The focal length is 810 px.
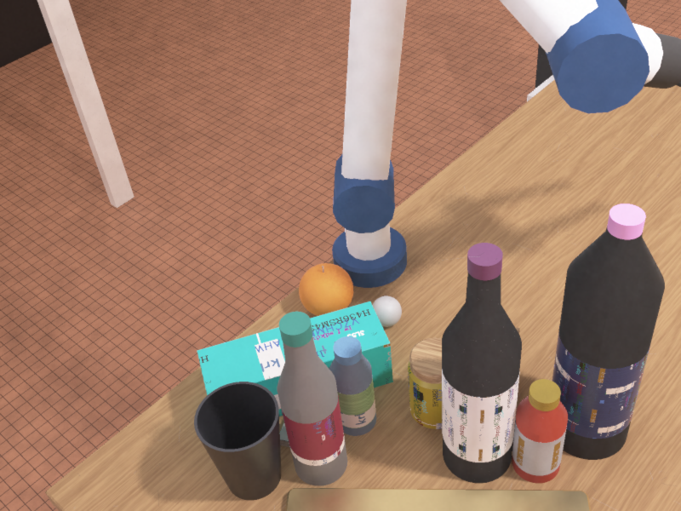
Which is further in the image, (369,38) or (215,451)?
(369,38)

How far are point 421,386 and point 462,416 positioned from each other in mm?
84

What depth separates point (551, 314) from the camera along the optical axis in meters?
1.040

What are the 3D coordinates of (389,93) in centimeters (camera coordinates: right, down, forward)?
(5.6, -18.6, 92.7)

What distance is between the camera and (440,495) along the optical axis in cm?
85.1

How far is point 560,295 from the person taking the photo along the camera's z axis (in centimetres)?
106.3

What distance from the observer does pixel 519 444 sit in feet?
2.754

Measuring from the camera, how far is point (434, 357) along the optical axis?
2.883 ft

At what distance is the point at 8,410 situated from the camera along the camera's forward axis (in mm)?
2153

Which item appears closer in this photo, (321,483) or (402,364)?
(321,483)

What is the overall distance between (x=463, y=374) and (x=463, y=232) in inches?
17.51

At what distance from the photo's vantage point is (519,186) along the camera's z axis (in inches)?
48.81

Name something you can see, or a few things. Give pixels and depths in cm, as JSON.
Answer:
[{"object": "ball", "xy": [387, 310], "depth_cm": 102.3}, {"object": "bottle", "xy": [310, 405], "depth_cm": 79.2}]

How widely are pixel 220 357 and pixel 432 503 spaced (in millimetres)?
291

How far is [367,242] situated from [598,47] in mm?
460

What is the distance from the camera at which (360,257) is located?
109.6 cm

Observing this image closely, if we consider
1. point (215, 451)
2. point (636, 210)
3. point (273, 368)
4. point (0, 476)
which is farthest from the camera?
point (0, 476)

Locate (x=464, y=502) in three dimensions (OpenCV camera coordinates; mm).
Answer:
(129, 258, 842)
